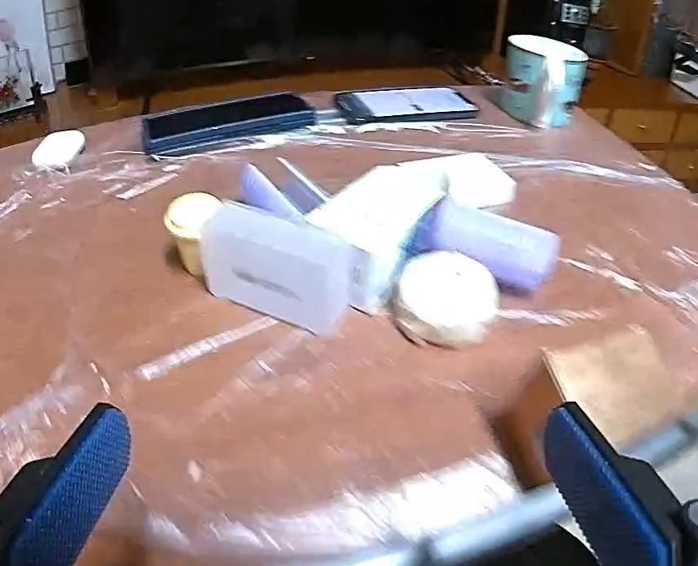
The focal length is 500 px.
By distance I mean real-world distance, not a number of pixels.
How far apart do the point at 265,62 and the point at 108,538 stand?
1.351 meters

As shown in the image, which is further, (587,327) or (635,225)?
(635,225)

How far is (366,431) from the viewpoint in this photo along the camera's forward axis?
0.224 metres

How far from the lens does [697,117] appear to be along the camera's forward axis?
1697 millimetres

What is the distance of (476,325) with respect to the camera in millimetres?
254

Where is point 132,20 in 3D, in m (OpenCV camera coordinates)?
(-0.552, -0.675, 1.067)

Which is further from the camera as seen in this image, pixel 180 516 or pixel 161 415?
pixel 161 415

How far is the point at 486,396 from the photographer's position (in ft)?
0.789

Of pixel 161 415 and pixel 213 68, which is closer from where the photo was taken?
pixel 161 415

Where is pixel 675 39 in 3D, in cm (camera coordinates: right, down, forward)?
(148.0, -108.4, 168.9)

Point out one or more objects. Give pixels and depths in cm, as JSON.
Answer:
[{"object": "brown cardboard box", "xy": [608, 387], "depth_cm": 17.7}]

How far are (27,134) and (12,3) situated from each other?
0.524 meters

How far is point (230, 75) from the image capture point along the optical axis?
130.3 cm

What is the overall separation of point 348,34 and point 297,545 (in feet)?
4.541

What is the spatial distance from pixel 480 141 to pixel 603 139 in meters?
0.161

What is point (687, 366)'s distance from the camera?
10.00 inches

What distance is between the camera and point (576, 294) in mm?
298

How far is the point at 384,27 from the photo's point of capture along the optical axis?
1.314m
